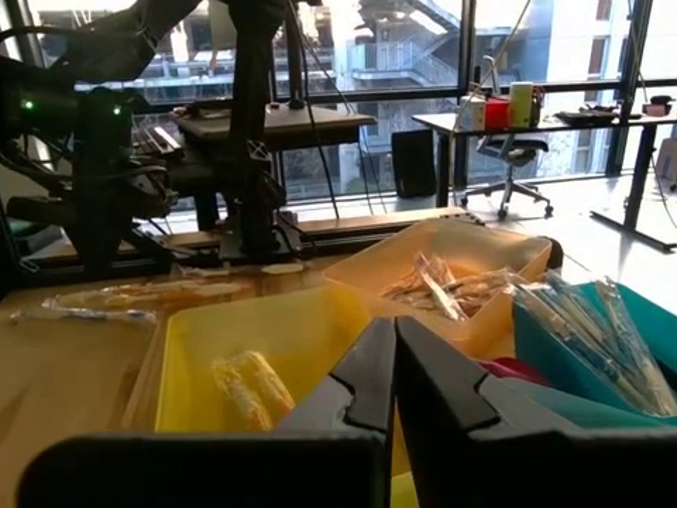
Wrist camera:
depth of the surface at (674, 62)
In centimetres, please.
Looking through the camera, the surface at (674, 62) is about 378.2 cm away.

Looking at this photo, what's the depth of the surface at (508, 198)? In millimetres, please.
The camera sees the surface at (508, 198) at a depth of 3555 mm.

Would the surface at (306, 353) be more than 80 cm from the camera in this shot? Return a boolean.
False

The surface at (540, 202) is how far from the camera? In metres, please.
Measured from the camera, the surface at (540, 202) is 3.610 m away.

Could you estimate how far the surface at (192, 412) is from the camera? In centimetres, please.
The distance between the lens and the surface at (192, 412) is 41.5 cm.

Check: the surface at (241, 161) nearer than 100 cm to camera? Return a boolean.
True

